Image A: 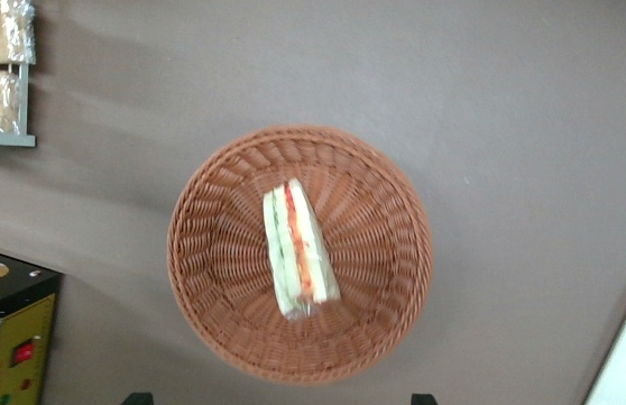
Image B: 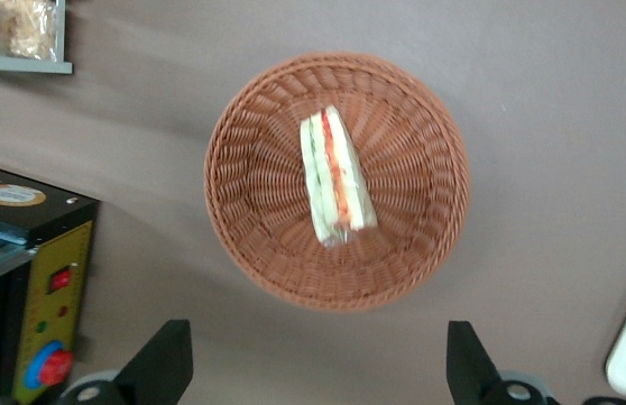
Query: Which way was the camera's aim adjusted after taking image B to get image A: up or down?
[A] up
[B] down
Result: A
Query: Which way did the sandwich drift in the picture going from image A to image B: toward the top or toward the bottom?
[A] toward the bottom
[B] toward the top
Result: B
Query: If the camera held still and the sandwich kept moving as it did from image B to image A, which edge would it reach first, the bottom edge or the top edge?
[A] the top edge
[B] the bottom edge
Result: B
